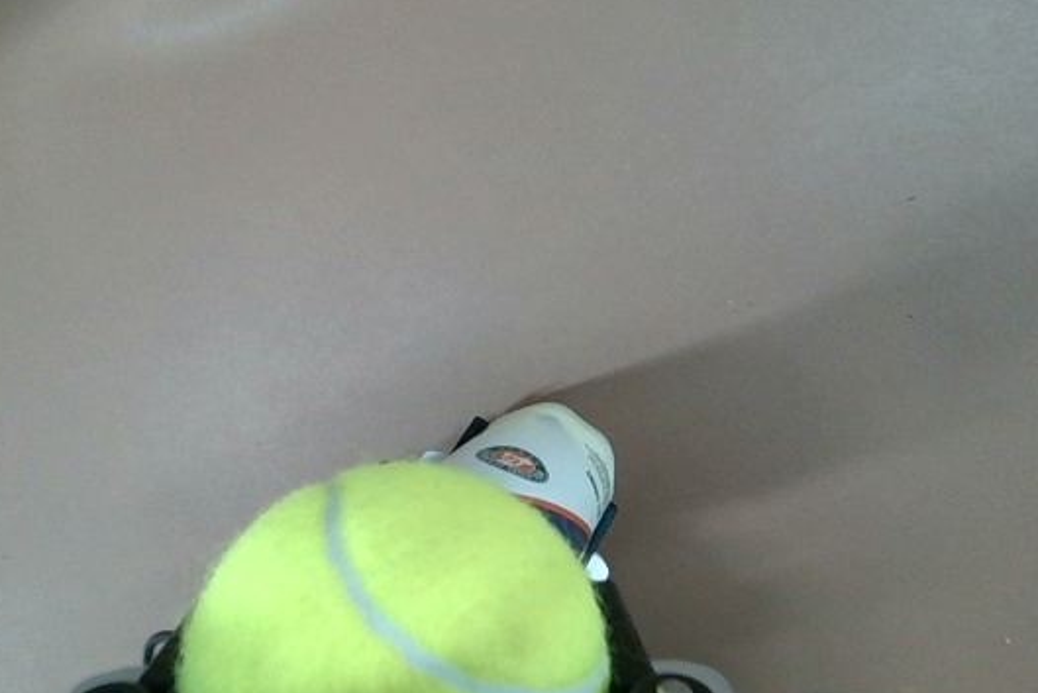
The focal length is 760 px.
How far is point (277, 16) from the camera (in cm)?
42.6
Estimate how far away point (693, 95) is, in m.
0.37
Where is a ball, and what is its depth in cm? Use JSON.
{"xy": [393, 644], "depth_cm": 9.8}
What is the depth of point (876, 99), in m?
0.34
